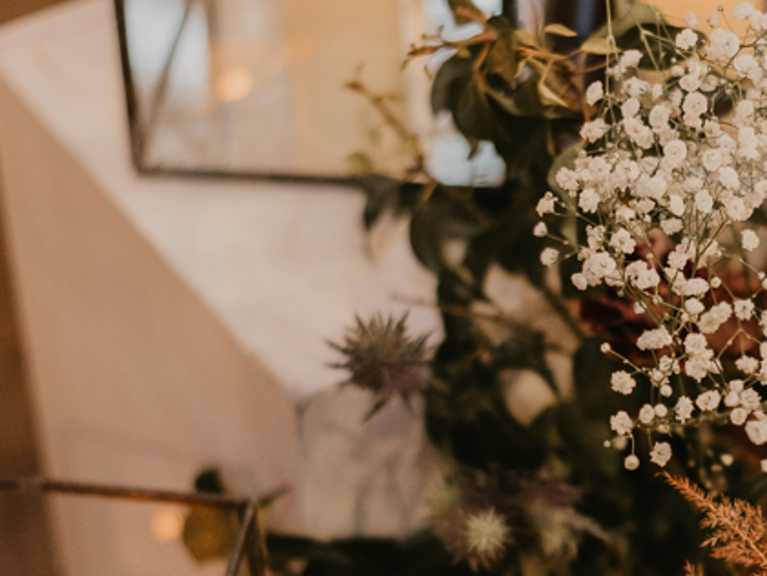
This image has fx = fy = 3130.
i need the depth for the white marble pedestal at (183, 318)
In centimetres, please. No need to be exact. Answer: 141cm.
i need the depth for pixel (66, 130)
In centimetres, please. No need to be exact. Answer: 148cm.
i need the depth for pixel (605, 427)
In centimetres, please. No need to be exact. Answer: 126cm.
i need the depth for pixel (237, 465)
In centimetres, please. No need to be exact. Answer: 142cm.
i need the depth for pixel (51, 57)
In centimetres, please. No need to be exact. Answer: 154cm.
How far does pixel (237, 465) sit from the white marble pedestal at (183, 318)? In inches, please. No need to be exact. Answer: 3in.
